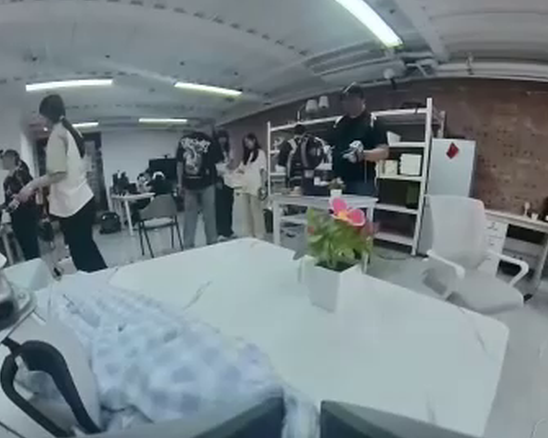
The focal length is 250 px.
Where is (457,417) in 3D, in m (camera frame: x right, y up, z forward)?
(0.160, -0.167, 0.132)

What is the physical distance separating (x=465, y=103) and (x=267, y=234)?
135.37 inches

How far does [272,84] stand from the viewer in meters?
4.93

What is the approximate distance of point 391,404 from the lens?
0.16 meters

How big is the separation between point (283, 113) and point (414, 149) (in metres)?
3.03

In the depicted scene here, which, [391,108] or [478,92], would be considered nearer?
[478,92]

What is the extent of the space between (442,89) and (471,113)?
55.8 cm

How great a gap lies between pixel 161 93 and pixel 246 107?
1.95 meters

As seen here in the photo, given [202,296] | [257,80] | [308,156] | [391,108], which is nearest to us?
[202,296]

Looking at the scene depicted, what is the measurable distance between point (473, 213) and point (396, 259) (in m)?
1.68

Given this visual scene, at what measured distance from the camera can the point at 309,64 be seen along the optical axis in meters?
3.73

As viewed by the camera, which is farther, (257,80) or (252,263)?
(257,80)

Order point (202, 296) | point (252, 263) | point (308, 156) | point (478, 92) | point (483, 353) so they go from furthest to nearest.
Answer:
point (478, 92)
point (308, 156)
point (252, 263)
point (202, 296)
point (483, 353)

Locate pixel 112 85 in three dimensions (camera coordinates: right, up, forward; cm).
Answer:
(-309.5, 266.9, 432.1)

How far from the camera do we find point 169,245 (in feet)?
11.86

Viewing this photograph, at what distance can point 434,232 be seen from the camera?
47.87 inches

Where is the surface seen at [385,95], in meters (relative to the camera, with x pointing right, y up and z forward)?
(1.687, 2.048, 3.658)

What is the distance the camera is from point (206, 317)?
0.33 meters

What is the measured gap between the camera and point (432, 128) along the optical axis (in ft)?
9.55

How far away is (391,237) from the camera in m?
3.22

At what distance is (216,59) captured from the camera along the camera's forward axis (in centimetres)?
389.8

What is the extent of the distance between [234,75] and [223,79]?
27.3 cm

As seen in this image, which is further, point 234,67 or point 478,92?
point 234,67
